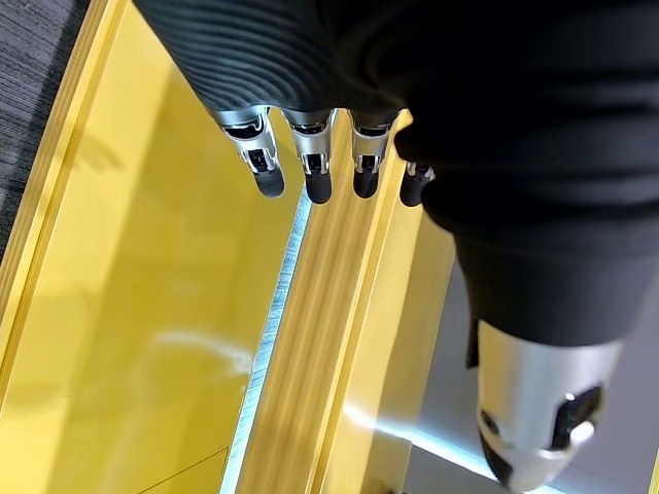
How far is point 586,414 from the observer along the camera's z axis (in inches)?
2.56

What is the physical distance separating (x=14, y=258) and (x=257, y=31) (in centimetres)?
29.4

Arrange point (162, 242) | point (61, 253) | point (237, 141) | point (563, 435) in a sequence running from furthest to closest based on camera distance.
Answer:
point (162, 242), point (61, 253), point (237, 141), point (563, 435)

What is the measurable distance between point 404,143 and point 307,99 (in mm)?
35

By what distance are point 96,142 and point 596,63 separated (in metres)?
0.318

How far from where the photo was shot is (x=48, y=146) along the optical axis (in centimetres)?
24.5

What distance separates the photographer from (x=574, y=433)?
6.6 cm

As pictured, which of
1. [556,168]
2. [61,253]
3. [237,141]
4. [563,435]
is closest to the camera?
[556,168]

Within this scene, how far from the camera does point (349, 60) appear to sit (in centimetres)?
6.0

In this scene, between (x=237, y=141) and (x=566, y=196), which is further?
(x=237, y=141)

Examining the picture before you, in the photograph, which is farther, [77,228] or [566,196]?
[77,228]

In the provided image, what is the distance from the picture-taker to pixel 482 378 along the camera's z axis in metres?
0.071

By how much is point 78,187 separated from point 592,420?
0.330 meters

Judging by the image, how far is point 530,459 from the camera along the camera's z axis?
70 millimetres

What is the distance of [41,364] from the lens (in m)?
0.264

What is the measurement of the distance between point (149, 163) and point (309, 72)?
0.277 metres

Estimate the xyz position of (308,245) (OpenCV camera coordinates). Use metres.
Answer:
(-0.019, -0.013, 0.213)

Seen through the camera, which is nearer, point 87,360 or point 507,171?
point 507,171

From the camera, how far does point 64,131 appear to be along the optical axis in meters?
0.243

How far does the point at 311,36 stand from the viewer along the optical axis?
65 mm

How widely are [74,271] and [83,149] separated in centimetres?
9.8

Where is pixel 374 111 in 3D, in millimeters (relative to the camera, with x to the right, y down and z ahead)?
(10, -43, 90)

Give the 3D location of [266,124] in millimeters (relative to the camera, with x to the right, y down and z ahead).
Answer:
(-24, -48, 109)
